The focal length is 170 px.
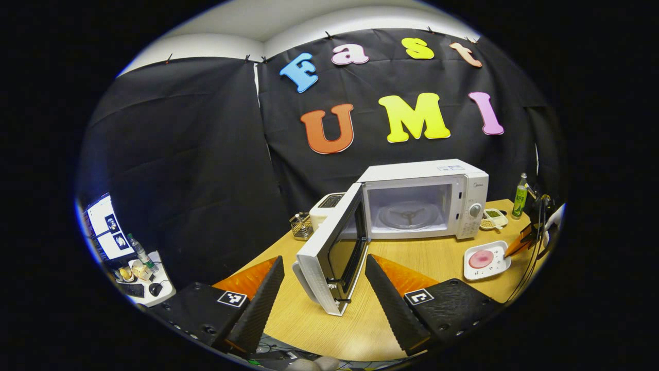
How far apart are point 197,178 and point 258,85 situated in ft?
2.497

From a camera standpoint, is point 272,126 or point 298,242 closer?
point 298,242

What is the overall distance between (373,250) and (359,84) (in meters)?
0.912

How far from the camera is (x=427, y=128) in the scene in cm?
68.6

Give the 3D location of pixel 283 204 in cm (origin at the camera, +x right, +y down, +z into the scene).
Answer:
(-28.8, 12.2, 102.2)

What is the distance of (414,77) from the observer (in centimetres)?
60.7

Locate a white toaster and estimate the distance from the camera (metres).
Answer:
(327, 205), 0.584 metres

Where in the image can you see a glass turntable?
[408, 215]

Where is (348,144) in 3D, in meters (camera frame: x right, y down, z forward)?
(0.104, -0.266, 0.846)

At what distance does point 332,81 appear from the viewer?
0.762 metres

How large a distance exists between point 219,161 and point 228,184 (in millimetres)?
158

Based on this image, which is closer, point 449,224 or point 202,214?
point 449,224

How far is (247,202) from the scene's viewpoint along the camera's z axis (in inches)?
34.68

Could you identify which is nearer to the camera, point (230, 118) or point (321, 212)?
point (321, 212)

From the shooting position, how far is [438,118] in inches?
25.23

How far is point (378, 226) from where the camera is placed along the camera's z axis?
572 mm

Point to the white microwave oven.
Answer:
[422, 198]

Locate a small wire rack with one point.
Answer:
(301, 225)

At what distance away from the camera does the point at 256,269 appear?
0.112 metres

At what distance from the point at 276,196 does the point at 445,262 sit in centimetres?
94.2

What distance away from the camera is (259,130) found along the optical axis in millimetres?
871
